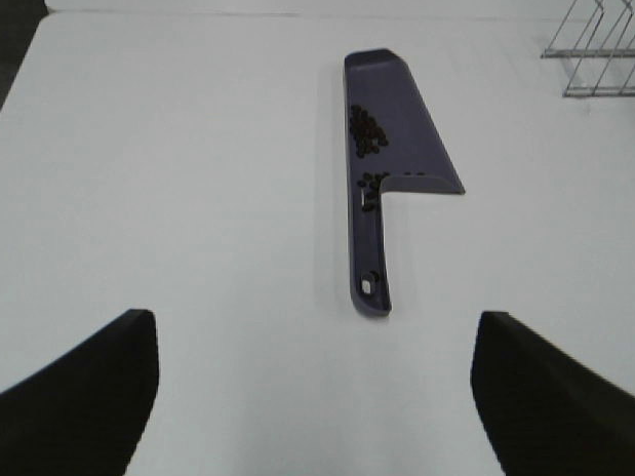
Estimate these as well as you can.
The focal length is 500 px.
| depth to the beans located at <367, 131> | 17.5 inches |
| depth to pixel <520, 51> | 21.5 inches |
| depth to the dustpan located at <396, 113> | 18.2 inches |
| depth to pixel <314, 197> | 16.4 inches |
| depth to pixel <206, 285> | 14.4 inches |
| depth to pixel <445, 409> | 12.8 inches |
